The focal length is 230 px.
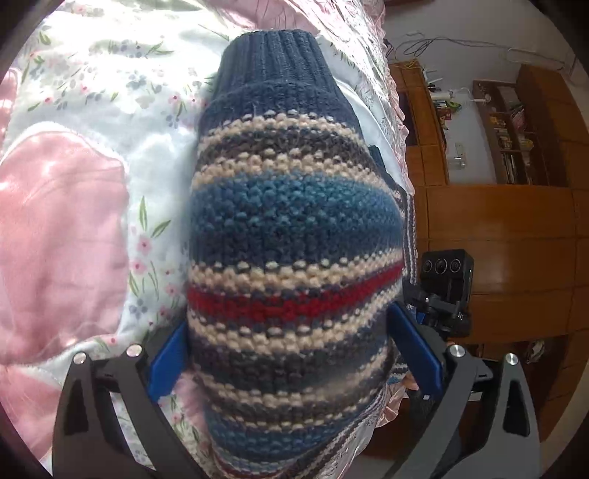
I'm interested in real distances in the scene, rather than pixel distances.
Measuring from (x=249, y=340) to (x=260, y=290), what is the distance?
0.055 ft

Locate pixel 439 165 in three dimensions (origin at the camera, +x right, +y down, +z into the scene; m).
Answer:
(1.021, -0.554, 1.312)

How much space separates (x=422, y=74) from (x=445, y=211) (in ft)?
3.963

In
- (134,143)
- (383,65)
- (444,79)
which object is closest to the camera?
(134,143)

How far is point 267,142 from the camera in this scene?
0.066 metres

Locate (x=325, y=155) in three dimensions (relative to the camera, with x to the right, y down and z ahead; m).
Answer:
(0.010, -0.029, 0.071)

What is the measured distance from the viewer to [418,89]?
133.0 centimetres

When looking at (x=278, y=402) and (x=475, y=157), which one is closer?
(x=278, y=402)

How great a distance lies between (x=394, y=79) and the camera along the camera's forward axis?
1410 mm

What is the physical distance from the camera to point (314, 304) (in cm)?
6.8

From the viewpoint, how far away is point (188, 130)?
0.077m

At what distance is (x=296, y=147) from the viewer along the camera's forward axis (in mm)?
68

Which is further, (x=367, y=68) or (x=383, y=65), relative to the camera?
(x=383, y=65)

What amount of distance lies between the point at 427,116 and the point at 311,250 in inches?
74.34

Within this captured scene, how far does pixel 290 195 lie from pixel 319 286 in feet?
0.094

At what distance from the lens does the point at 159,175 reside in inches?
2.79

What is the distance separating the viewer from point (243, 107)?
0.068m

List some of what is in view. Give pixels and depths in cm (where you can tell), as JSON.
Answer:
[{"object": "floral satin bedspread", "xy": [74, 221]}, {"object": "folded knit sweater", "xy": [295, 236], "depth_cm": 6.6}, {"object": "shelf", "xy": [515, 147]}]
